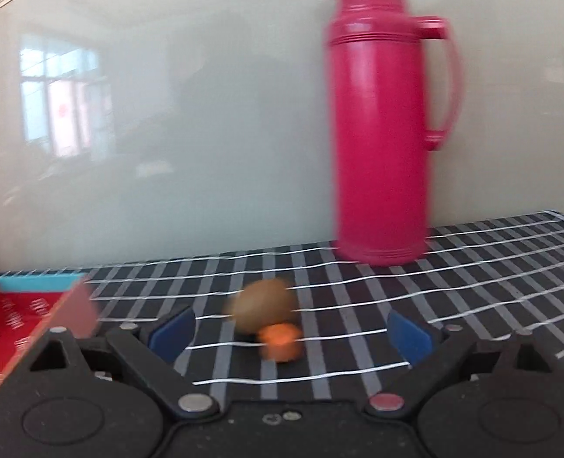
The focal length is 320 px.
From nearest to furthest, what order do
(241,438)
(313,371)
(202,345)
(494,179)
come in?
(241,438) → (313,371) → (202,345) → (494,179)

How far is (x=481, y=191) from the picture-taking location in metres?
0.494

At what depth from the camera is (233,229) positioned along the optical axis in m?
0.500

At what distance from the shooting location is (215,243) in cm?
50.5

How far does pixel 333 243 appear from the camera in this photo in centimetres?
47.0

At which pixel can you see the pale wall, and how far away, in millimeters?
[191,110], 441 millimeters

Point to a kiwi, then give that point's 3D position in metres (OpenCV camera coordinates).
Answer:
(263, 305), at (-0.016, 0.065, 0.273)

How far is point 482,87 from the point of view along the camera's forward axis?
43.5 centimetres

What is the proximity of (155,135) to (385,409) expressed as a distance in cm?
48.2

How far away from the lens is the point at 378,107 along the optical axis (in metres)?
0.340

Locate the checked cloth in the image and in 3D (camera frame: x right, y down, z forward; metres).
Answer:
(495, 285), at (0.246, 0.065, 0.311)

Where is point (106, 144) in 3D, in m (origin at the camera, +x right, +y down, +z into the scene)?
(-0.280, -0.134, 0.448)

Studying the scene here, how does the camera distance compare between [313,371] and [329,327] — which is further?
[329,327]

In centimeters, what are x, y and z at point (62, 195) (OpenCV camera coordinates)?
(-38.4, -5.9, 46.9)

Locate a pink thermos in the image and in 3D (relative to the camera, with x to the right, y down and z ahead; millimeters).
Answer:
(381, 120), at (113, -125, 345)

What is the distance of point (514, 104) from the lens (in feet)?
1.453

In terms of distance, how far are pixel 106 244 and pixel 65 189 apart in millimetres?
123

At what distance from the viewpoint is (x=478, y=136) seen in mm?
463

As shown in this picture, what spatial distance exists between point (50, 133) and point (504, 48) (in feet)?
2.649

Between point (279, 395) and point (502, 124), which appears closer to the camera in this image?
point (279, 395)

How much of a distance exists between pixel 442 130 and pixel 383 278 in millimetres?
196
